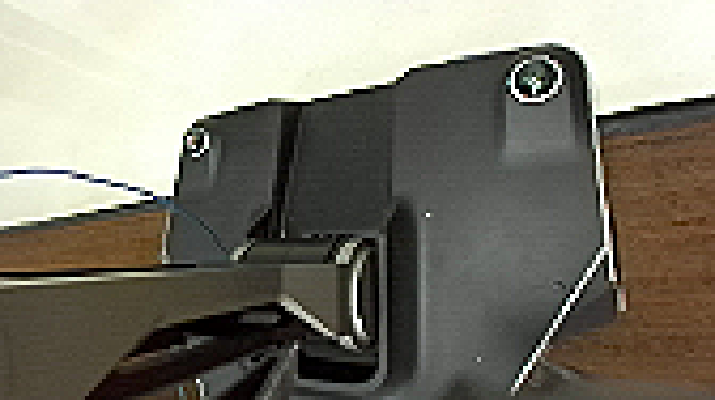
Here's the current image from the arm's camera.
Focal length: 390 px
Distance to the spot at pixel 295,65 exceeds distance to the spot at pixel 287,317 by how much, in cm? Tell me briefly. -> It's 57.1 cm farther away.
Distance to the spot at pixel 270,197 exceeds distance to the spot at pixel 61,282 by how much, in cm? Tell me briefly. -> It's 38.8 cm farther away.
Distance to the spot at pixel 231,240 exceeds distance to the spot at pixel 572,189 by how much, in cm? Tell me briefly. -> It's 18.5 cm farther away.
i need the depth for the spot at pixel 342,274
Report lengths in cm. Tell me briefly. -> Estimated at 38.8 cm.
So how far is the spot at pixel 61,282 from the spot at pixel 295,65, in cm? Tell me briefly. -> Around 83.6 cm.
